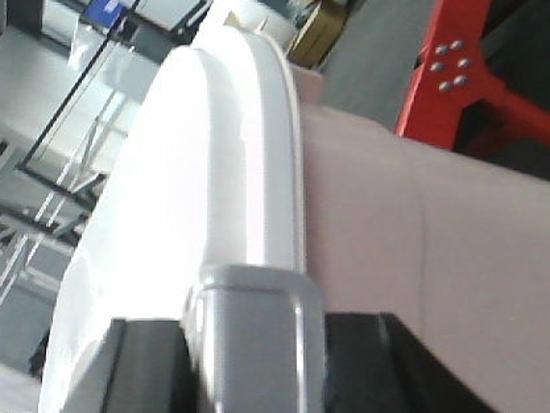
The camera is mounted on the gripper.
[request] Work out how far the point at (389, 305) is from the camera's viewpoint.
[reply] Approximately 15 centimetres.
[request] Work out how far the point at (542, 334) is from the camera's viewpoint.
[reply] Approximately 19 centimetres.
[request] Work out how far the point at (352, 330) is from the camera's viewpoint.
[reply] Approximately 10 centimetres.
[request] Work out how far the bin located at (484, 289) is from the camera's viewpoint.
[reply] Approximately 18 centimetres.
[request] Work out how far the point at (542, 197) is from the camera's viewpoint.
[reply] Approximately 23 centimetres.
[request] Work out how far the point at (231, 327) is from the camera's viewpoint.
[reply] Approximately 10 centimetres.
